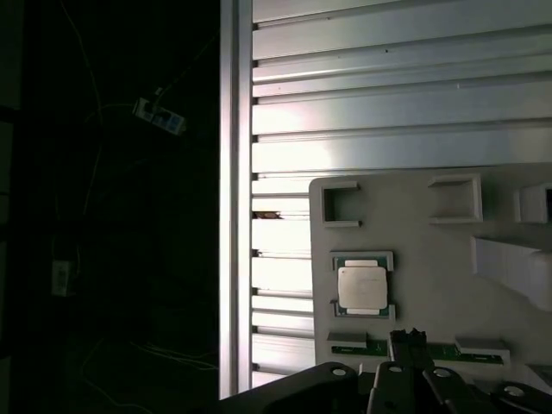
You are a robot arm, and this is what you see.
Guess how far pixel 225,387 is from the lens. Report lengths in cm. Around 34.7 cm.
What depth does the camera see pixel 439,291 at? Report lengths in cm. Roughly 29.5 cm.
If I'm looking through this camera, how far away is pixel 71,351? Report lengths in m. Its depth is about 1.556 m.
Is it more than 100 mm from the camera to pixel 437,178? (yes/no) yes
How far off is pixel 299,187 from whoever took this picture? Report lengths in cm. I'd estimate 34.0 cm.
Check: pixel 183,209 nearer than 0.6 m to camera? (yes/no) no
